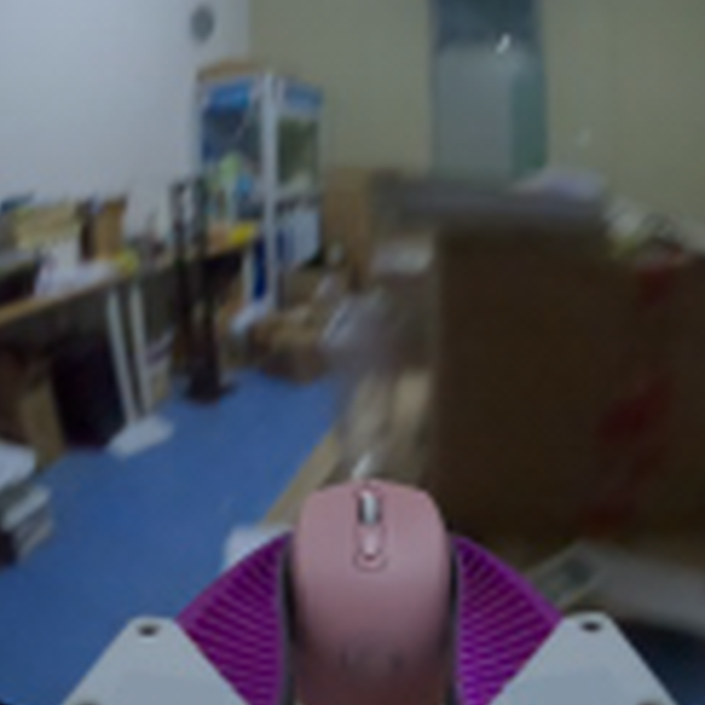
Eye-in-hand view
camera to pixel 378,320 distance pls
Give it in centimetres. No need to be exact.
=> ~56 centimetres.
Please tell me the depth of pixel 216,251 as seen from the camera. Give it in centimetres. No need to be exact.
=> ~275 centimetres.
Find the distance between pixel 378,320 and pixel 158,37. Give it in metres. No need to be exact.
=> ~3.19 metres.
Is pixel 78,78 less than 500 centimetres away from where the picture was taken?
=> Yep.
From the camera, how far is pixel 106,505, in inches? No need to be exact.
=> ~66 inches.
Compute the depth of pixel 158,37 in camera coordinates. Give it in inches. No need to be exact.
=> ~105 inches.
